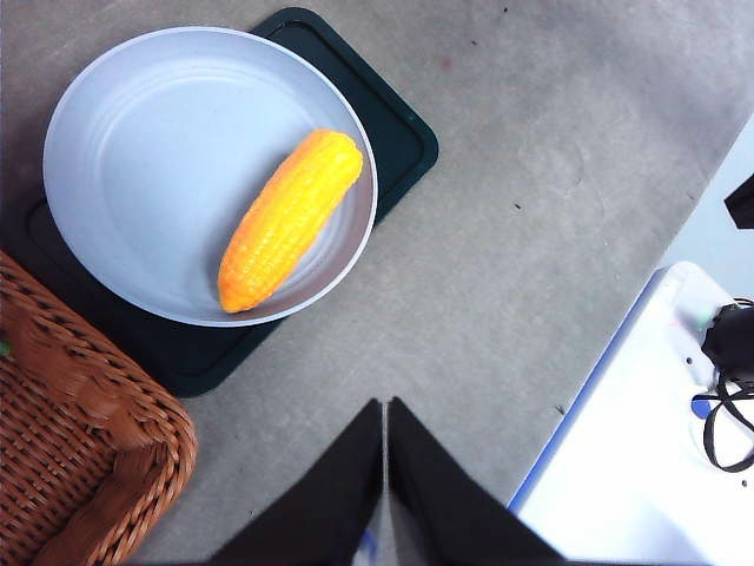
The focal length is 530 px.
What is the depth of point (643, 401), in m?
0.430
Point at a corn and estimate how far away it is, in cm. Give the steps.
Pixel: (280, 224)
Endpoints: (224, 308), (343, 134)
Span in pixels = sqrt((343 - 224)^2 + (308 - 134)^2) = 211 px
Physical span: about 13.7 cm
Distance from the camera = focal length * physical span / span in pixels = 530 * 13.7 / 211 = 34.4 cm
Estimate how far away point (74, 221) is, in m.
0.316
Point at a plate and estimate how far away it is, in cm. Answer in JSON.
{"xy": [169, 135], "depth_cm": 36.4}
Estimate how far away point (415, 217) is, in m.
0.412
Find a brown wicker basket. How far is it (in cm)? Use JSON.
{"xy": [98, 442], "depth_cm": 30.2}
